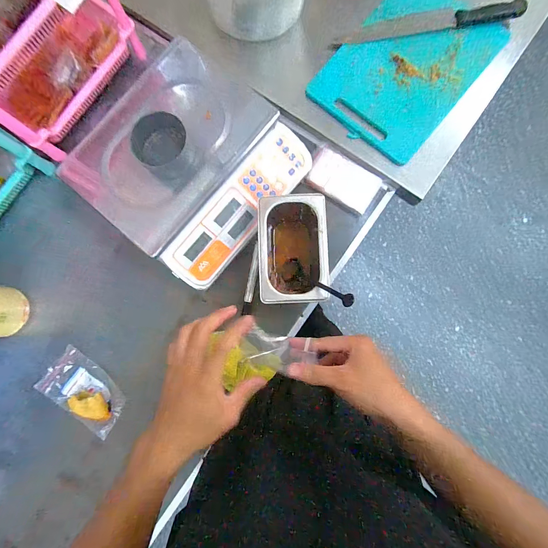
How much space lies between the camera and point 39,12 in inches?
17.51

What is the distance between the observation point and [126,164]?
1.653ft

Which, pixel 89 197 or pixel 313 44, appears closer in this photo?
pixel 89 197

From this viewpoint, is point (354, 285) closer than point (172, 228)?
No

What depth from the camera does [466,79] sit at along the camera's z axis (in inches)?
22.76

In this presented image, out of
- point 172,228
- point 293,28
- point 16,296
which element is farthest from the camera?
point 293,28

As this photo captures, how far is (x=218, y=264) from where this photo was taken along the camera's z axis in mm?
543

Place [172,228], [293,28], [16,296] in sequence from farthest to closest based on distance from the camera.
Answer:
[293,28], [16,296], [172,228]

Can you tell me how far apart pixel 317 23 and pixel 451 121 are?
34.9cm

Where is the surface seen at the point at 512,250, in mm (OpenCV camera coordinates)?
(369, -36, 468)

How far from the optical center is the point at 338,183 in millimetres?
583

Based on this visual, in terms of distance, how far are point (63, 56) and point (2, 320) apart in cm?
47.8

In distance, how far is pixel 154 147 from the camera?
0.498 m

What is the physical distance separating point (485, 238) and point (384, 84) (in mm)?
342

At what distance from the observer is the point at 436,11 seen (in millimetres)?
581

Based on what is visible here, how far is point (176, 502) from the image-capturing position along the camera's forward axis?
319mm

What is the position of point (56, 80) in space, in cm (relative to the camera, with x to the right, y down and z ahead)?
(-39.0, -34.7, 54.2)

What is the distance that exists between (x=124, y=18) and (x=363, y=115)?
18.74 inches

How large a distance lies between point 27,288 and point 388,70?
0.818 metres

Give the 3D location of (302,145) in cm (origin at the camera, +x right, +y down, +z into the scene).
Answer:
(5.1, -23.2, 54.6)

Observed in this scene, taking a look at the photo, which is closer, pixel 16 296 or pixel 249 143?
pixel 249 143

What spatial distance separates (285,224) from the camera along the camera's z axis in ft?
1.839

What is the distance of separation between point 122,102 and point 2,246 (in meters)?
0.368
